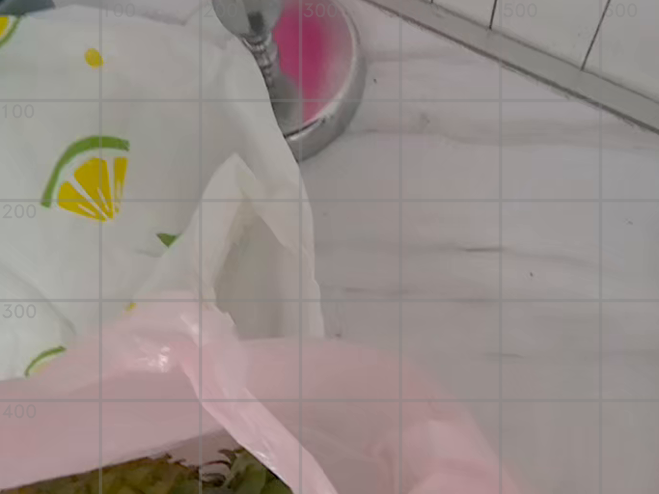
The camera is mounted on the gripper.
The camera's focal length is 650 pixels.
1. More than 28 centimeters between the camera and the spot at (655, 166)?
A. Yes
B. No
A. Yes
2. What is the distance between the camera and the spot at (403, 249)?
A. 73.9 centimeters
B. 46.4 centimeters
B. 46.4 centimeters
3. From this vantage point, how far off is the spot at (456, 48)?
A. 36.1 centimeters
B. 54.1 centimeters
B. 54.1 centimeters
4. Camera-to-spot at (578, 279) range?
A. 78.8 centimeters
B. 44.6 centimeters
B. 44.6 centimeters
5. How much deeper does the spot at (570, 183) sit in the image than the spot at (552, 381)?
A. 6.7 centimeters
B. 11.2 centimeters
A. 6.7 centimeters
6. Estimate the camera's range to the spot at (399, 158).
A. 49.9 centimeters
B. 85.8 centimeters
A. 49.9 centimeters
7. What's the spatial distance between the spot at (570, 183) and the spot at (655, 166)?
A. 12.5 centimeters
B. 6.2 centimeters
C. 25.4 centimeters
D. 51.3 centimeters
B. 6.2 centimeters
